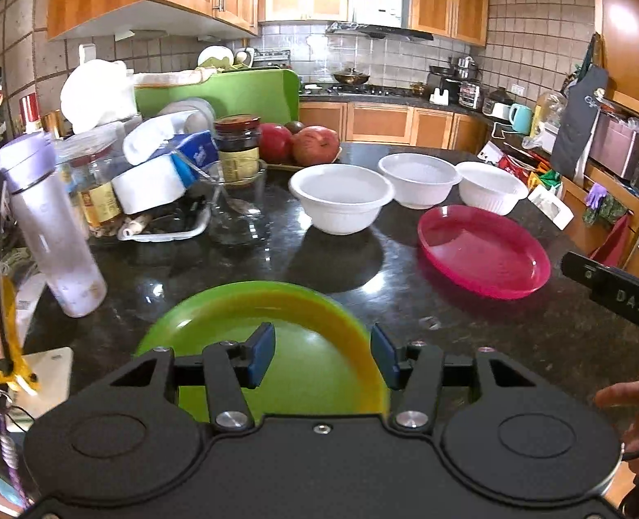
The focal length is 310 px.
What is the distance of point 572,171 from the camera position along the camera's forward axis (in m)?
1.19

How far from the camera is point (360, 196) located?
41.1 cm

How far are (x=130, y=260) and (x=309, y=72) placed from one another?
9.646 ft

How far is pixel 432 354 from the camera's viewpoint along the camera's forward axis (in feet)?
0.30

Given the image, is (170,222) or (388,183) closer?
(170,222)

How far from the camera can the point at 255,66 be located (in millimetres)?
2374

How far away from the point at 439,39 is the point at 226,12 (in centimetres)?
238.2

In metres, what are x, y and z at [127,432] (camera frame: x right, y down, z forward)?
(-0.041, 0.037, 0.048)

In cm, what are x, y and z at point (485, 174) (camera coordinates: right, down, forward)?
(28.8, -14.8, 45.9)

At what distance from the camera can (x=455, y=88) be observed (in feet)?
7.73

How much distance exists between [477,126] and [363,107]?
1124 mm

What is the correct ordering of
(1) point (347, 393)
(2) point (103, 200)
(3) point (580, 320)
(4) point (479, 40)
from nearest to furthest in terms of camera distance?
(1) point (347, 393) < (3) point (580, 320) < (2) point (103, 200) < (4) point (479, 40)

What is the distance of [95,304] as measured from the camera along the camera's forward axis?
10.34 inches

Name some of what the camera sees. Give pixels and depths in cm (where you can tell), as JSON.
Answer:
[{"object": "dark countertop", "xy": [464, 331], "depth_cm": 26.0}, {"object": "green plate", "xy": [279, 319]}]

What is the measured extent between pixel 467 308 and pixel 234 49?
2.79 metres

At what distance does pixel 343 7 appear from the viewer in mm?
1957

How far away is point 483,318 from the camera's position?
0.27 metres

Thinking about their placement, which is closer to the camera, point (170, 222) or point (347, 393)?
point (347, 393)
